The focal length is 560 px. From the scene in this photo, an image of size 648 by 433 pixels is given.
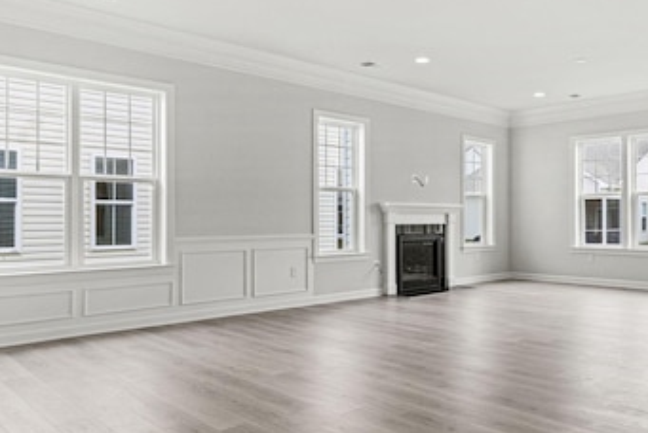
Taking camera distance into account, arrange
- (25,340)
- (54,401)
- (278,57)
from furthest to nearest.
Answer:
(278,57) > (25,340) > (54,401)

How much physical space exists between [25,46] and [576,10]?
188 inches

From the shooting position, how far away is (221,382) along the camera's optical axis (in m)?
3.82

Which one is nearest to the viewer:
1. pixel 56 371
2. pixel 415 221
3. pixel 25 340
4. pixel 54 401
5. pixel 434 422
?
pixel 434 422

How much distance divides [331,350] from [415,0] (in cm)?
301

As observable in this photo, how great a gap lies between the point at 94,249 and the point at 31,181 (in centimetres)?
80

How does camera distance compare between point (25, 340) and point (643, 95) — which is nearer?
point (25, 340)

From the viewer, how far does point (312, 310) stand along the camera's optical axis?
21.9ft

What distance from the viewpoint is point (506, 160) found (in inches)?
375

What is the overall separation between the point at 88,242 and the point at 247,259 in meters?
1.60

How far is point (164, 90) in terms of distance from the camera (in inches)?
238

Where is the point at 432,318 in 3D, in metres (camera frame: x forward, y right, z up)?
(5.96, 1.19, -1.10)

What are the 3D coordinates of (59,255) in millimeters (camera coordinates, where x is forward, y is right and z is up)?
(5559, -2334, -360)

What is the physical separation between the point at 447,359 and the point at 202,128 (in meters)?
3.65

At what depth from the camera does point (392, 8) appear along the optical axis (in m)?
4.96

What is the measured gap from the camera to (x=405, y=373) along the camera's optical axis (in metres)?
3.84

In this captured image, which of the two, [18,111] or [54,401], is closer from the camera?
[54,401]

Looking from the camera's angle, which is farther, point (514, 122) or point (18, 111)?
point (514, 122)

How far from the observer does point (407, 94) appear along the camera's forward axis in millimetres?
7980

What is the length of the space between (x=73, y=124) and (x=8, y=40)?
2.66ft

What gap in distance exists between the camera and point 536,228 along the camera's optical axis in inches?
360

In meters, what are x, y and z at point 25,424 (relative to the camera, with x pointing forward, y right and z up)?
(3.20, -1.51, -1.09)

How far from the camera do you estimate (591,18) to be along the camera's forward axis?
16.0 feet
